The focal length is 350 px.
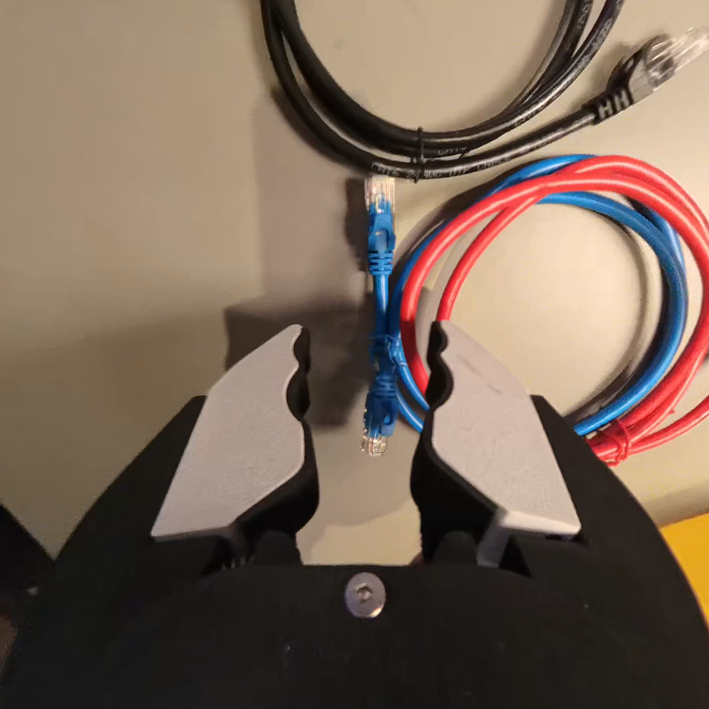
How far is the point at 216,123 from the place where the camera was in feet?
0.475

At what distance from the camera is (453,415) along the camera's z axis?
0.276 feet

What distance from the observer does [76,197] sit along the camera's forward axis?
157 mm

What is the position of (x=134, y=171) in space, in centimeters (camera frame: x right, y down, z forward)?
(-9.1, -7.7, 15.3)

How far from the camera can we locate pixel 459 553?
0.188ft

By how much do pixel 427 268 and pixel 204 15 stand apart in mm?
125

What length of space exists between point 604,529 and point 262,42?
184 mm

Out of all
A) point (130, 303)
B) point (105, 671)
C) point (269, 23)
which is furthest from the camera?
point (130, 303)

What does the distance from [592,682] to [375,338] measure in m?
0.129

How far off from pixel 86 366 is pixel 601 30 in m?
0.257

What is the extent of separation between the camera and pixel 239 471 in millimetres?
74

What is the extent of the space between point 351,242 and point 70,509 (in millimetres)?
226

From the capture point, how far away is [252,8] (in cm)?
13.1

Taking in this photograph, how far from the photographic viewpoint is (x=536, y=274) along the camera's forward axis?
15.9cm

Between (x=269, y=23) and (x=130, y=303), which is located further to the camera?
(x=130, y=303)

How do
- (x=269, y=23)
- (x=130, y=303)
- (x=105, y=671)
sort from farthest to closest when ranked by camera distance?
(x=130, y=303), (x=269, y=23), (x=105, y=671)

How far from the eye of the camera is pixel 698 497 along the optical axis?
199 millimetres

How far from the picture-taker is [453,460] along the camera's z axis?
7.3 cm

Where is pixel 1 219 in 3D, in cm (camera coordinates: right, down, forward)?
(-15.3, -5.9, 16.2)

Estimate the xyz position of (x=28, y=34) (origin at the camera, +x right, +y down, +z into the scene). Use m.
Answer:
(-0.121, -0.120, 0.138)

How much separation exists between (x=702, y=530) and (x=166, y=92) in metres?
0.345

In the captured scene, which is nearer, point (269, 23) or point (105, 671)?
point (105, 671)

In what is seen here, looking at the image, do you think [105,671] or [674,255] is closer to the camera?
[105,671]
